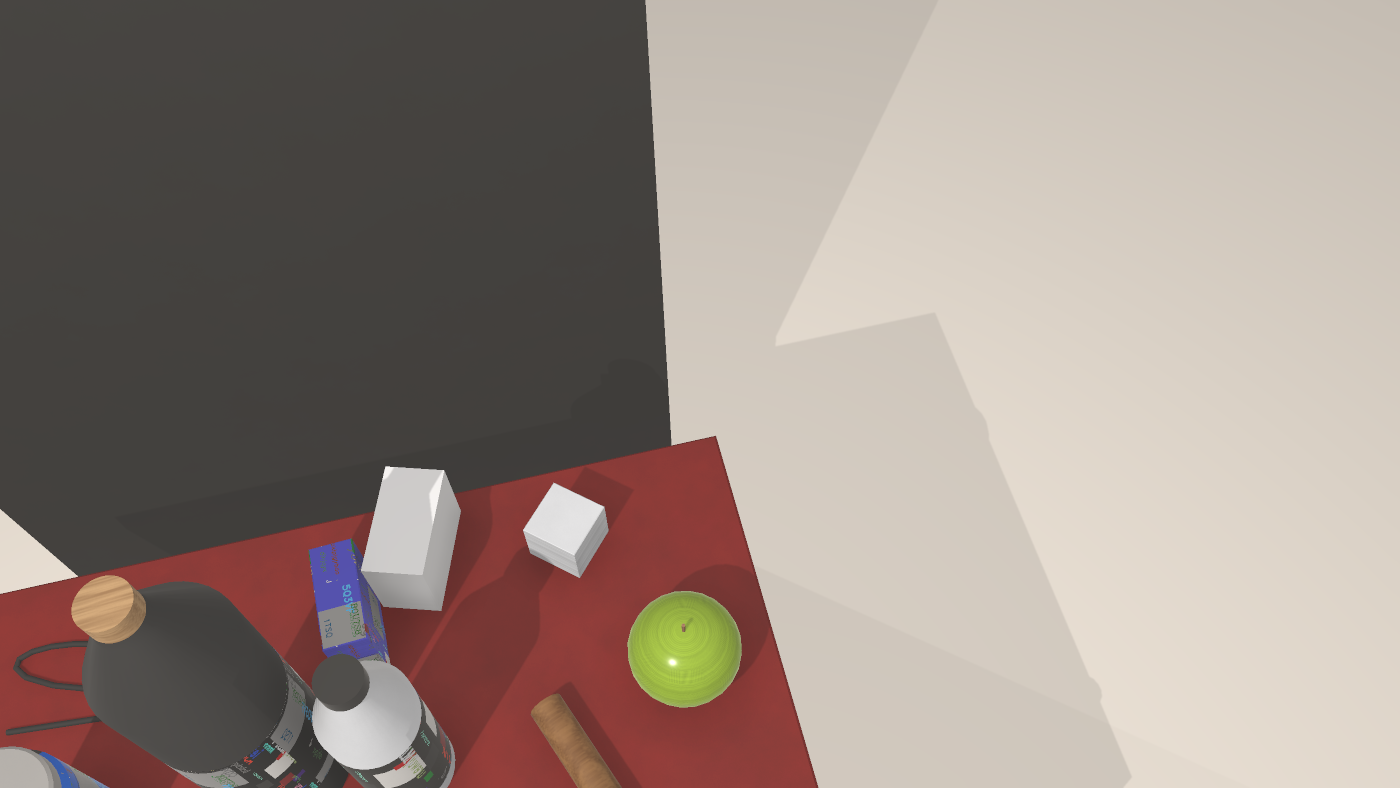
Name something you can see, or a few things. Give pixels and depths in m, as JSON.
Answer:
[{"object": "box", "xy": [346, 604], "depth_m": 0.850}, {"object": "bottle", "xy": [198, 687], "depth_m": 0.644}]

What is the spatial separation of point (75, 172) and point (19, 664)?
37.8cm

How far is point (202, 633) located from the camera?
647mm

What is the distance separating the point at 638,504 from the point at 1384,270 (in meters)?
1.66

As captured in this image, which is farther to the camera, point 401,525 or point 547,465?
point 547,465

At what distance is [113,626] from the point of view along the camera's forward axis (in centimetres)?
59.5

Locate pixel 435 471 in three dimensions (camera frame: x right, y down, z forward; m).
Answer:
(-0.198, 0.058, 0.908)

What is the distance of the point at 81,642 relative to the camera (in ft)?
2.99

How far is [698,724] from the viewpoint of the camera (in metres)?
0.88

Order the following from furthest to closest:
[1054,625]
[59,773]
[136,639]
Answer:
[1054,625], [59,773], [136,639]

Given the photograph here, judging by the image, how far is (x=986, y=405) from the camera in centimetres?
193.1

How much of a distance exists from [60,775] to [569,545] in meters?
0.36

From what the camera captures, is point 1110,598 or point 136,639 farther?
point 1110,598

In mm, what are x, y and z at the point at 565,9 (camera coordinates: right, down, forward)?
(-103, -295, 929)

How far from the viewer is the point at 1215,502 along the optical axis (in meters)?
1.84

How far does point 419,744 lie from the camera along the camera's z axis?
77.0 cm

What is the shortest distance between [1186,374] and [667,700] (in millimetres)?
1396

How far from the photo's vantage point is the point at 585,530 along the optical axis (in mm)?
910
